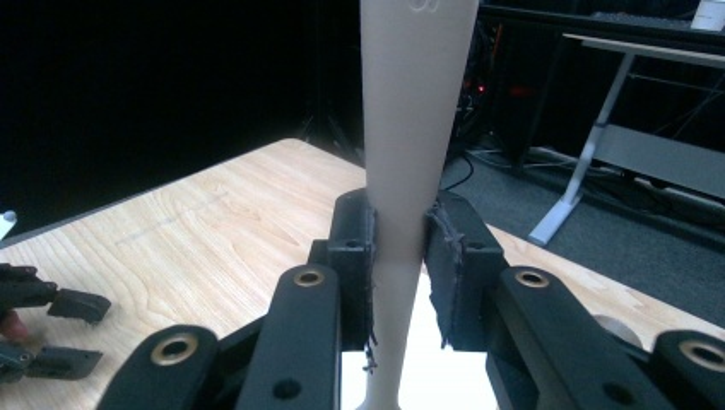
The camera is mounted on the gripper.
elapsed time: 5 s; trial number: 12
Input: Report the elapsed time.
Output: 5 s
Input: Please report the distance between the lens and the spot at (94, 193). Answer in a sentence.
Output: I'd estimate 1233 mm.
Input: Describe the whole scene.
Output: A black gripper holds a pale beige, tapering object upright above a light wood-grain table. Part of another black gripper is visible at the left edge. The background is dark, with a grey floor and a light-coloured table leg on the right.
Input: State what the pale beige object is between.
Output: The two black gripper jaws.
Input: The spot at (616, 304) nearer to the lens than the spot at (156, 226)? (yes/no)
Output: yes
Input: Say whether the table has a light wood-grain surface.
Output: Yes, it does.
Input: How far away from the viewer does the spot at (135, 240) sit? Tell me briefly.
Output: About 434 mm.
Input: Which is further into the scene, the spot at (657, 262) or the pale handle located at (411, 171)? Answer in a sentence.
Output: The spot at (657, 262), it's more distant.
